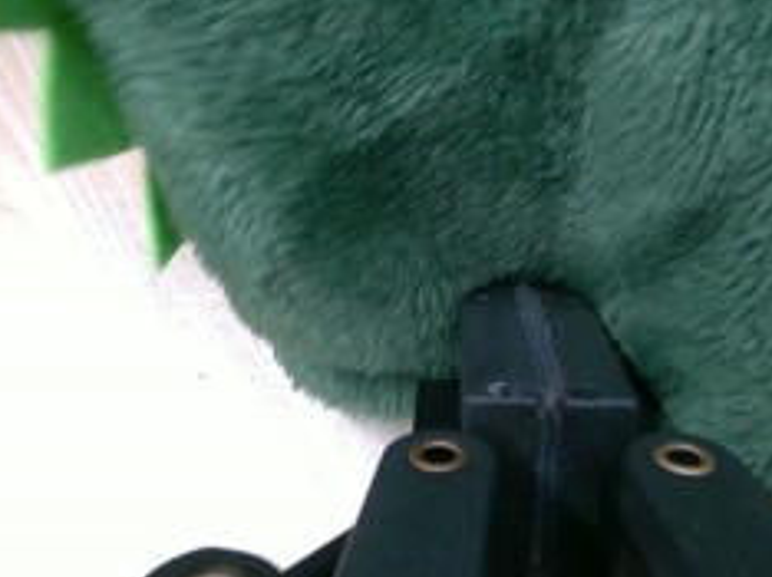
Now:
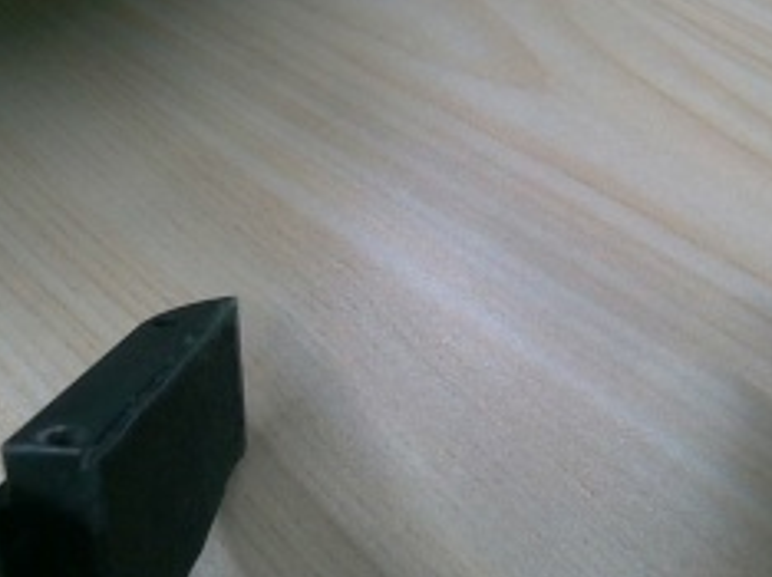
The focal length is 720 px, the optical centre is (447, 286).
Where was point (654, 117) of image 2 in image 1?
out of view
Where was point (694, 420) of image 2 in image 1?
out of view
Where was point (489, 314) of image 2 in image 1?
out of view
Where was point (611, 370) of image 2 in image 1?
out of view
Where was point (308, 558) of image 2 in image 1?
out of view
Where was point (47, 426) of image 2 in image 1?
on the gripper
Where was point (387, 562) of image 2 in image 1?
out of view
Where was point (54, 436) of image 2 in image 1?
on the gripper
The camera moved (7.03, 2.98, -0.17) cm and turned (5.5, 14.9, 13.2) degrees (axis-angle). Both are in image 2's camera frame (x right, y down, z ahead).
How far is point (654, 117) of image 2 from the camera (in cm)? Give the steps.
Match in image 1: out of view, so can't triangulate
Depth by eye ≈ 13.4 cm
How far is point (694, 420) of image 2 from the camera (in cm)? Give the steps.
Match in image 1: out of view, so can't triangulate
Depth by eye ≈ 10.6 cm
